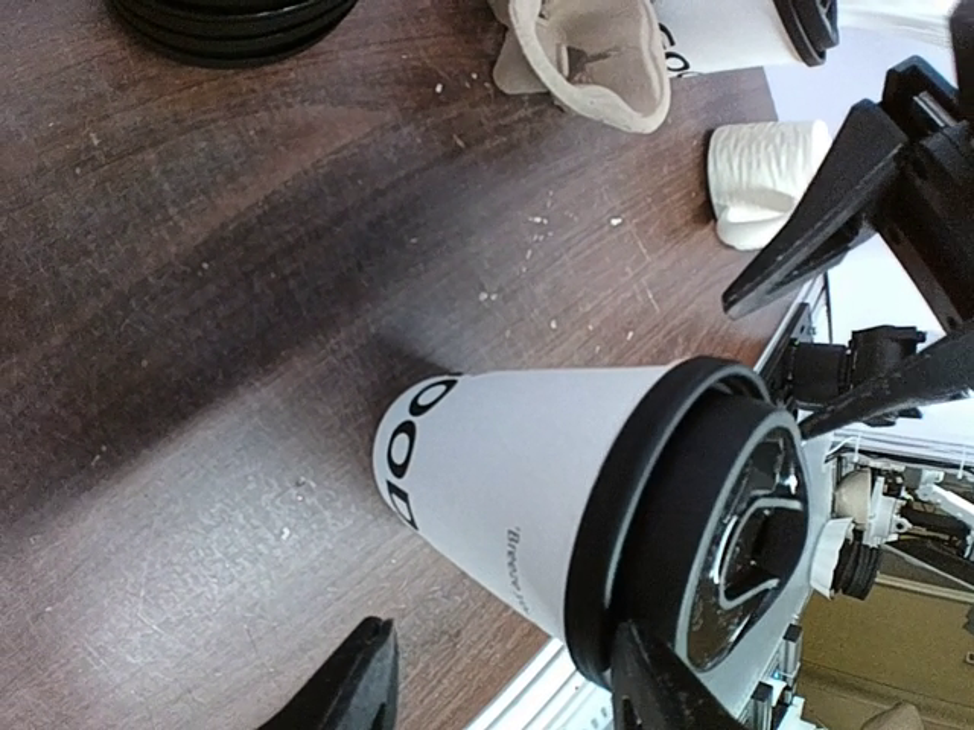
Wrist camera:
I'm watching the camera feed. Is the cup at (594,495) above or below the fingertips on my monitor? Above
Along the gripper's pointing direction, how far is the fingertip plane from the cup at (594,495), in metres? 0.014 metres
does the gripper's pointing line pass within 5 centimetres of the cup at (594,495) Yes
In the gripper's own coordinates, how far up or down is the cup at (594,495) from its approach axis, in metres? 0.028 metres up
